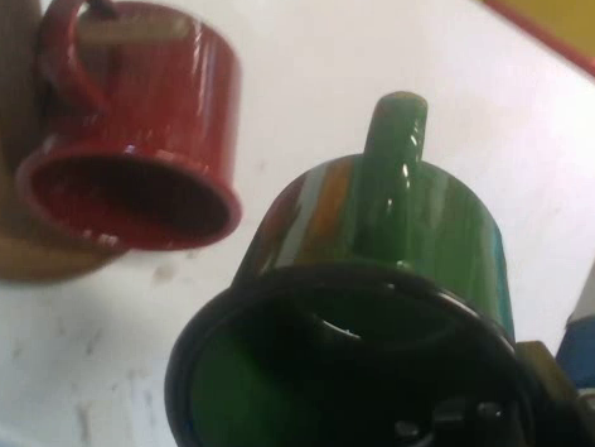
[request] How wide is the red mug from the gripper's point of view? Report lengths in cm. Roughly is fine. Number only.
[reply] 8
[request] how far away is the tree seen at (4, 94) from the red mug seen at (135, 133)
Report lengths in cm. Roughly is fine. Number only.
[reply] 6
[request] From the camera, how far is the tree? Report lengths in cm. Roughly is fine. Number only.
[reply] 33
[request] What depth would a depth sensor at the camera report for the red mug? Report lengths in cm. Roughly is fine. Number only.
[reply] 32
